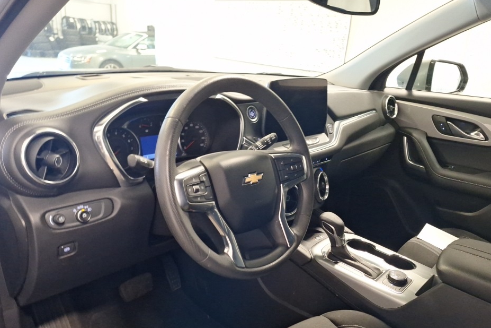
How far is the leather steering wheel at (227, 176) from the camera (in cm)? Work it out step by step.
Endpoints: (233, 76), (233, 278)
Actual span ≈ 39.2 cm
Span in pixels = 278 - 76 = 202 px
Focal length ≈ 360 px
Distance = focal length * actual span / span in pixels = 360 * 39.2 / 202 = 69.9 cm
